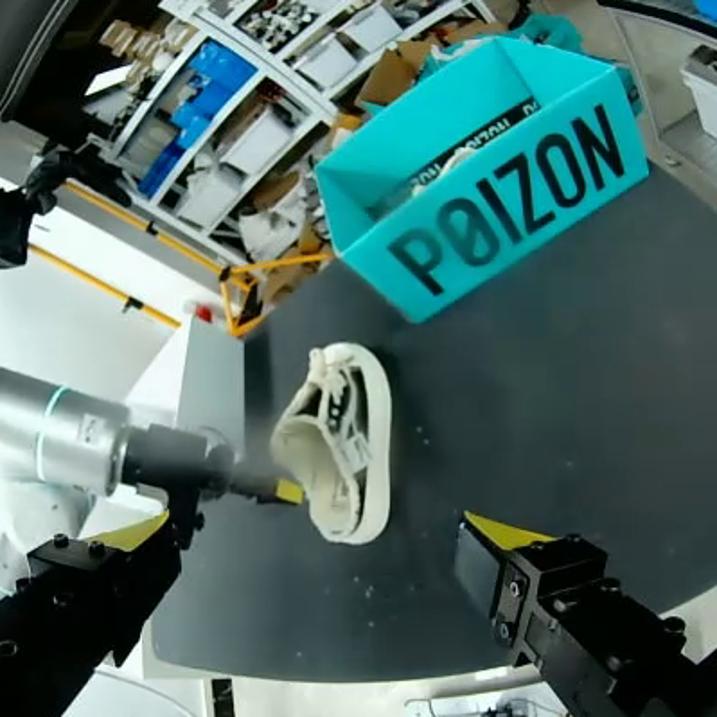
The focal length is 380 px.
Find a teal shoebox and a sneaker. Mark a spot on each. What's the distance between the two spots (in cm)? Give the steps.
Teal shoebox: pixel (428, 227), depth ≈ 36.2 cm
Sneaker: pixel (331, 433), depth ≈ 38.8 cm
Difference in the image plane ≈ 23.9 cm
Depth difference = 38.8 - 36.2 = 2.6 cm
Straight-line distance = √(difference in the image plane² + depth difference²) = √(23.9² + 2.6²) = 24.0 cm
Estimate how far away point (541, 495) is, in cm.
29.1
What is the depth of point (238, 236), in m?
2.75
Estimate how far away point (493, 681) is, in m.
0.73
